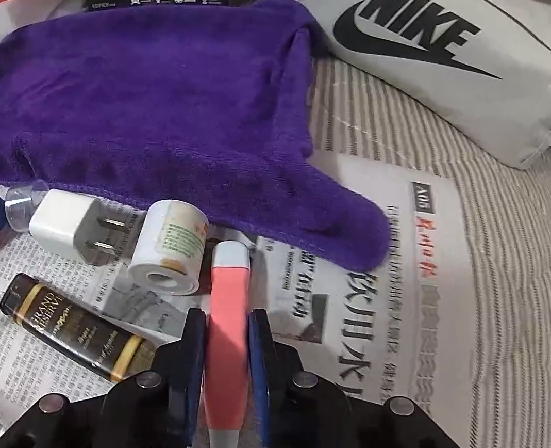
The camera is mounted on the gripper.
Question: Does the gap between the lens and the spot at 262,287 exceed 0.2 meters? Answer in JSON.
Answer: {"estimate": false}

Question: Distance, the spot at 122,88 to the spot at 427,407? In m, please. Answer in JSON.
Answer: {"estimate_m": 0.279}

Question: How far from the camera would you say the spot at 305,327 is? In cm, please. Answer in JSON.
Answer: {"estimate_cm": 13.0}

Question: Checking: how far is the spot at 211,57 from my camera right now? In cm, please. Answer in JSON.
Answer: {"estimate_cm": 24.2}

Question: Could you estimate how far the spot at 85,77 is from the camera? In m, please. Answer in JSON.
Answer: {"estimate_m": 0.217}

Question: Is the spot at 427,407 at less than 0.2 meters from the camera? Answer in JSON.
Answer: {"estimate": true}

